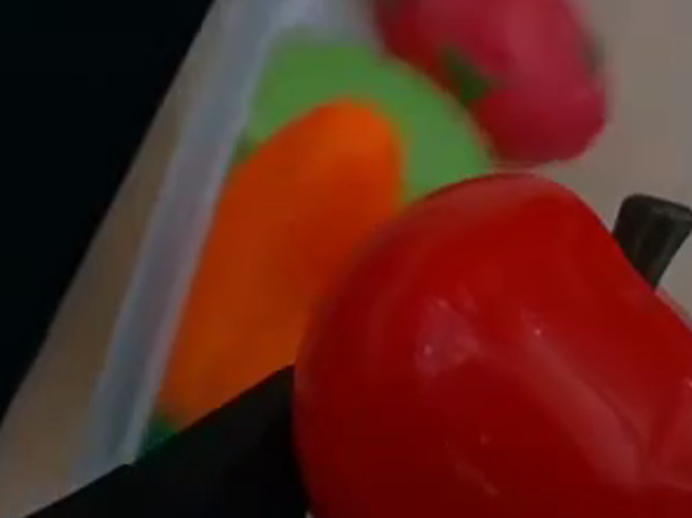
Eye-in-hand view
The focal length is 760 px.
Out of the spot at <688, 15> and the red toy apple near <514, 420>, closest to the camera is the red toy apple near <514, 420>.
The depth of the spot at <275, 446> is 8.7 centimetres.
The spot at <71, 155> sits 19.0 centimetres from the camera.
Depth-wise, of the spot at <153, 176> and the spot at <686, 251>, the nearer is the spot at <153, 176>.
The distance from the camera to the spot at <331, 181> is 16.8 centimetres.
